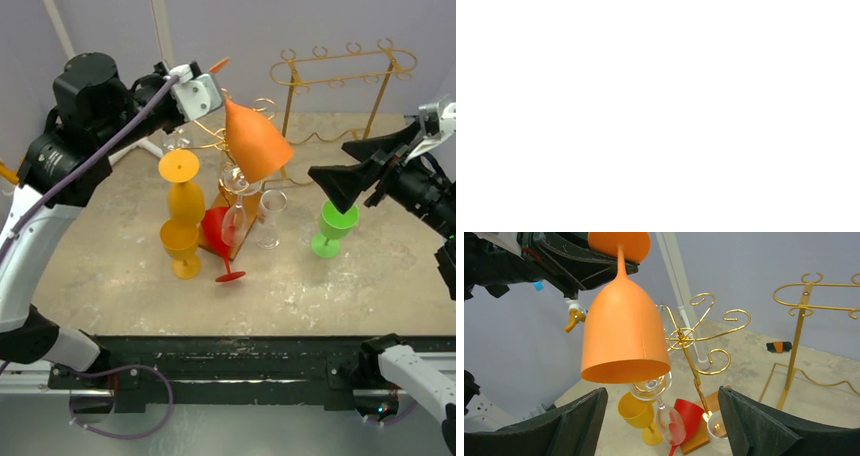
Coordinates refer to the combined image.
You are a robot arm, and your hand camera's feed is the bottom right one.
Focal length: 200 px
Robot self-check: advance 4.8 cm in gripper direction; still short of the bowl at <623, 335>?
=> no
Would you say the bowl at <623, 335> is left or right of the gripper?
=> left
